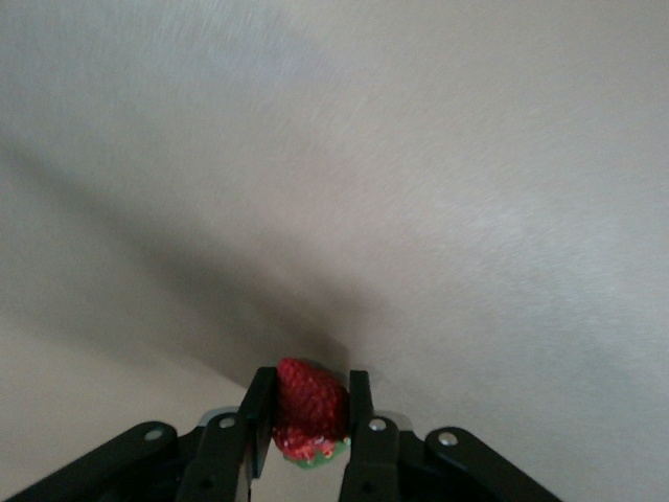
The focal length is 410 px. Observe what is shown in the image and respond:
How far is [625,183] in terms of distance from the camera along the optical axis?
145 mm

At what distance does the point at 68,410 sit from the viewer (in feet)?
0.559

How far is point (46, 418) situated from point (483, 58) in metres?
0.224

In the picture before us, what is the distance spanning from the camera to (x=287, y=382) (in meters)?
0.151

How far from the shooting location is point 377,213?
5.86 inches

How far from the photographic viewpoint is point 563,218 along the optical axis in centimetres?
14.8

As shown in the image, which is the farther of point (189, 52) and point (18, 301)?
point (18, 301)

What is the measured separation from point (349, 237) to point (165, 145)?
2.91 inches

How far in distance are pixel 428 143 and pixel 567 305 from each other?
0.272 feet

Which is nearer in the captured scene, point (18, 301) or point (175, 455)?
point (175, 455)

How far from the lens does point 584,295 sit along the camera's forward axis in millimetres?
155

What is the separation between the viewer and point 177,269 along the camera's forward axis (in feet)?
0.509

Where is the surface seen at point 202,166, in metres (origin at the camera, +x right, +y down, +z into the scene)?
(-0.049, -0.032, 0.146)

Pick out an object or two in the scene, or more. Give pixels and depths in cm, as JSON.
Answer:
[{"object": "strawberry", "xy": [309, 410], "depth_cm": 14.5}]

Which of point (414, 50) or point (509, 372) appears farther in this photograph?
point (509, 372)

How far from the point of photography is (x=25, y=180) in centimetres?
14.8

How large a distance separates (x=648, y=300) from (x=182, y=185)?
0.182 metres

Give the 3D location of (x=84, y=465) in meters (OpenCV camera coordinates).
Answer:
(-0.061, 0.050, 0.096)
